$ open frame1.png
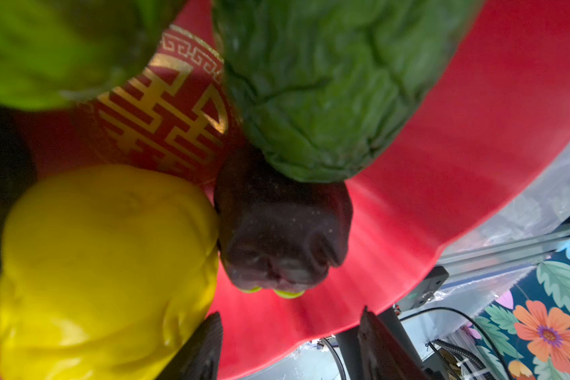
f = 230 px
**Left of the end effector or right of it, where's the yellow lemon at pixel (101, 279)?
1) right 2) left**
2

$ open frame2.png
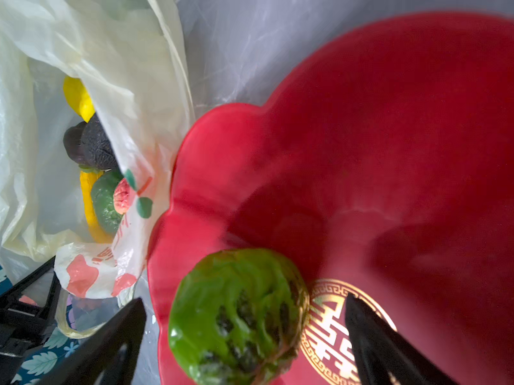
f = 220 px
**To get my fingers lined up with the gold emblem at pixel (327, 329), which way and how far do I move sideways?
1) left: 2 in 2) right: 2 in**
2

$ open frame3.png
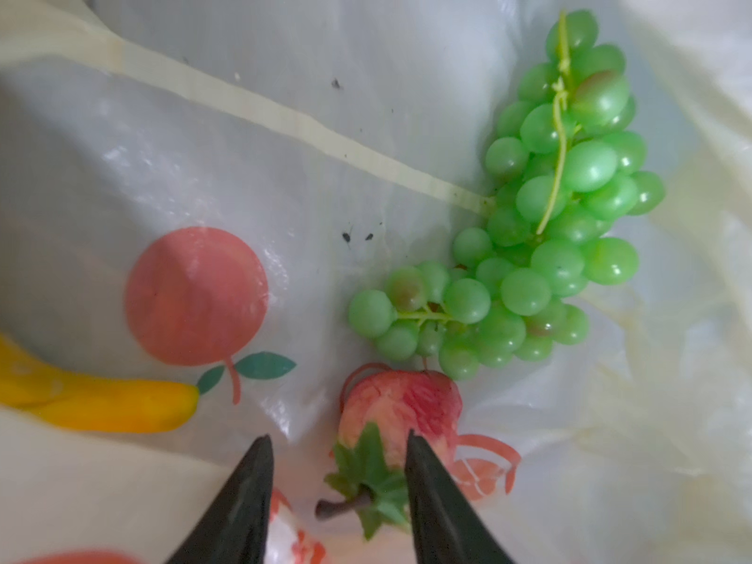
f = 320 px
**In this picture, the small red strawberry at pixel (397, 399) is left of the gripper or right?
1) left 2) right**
2

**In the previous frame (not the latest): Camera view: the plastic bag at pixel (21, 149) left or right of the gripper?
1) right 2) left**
2

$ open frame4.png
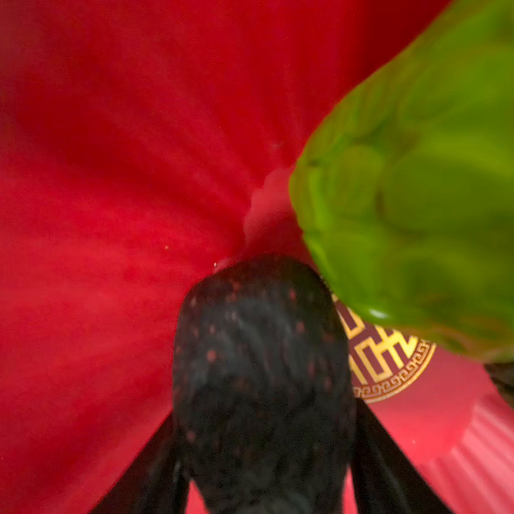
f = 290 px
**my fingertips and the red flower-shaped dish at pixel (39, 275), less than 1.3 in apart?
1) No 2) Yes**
1

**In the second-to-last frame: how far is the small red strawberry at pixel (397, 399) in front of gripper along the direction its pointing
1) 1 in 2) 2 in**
1

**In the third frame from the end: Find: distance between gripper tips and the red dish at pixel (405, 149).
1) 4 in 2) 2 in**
1

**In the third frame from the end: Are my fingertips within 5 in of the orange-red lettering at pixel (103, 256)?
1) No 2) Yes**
1

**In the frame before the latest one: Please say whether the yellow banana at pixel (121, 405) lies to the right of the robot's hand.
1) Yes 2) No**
2

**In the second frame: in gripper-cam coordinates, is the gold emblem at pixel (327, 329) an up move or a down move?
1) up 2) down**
2

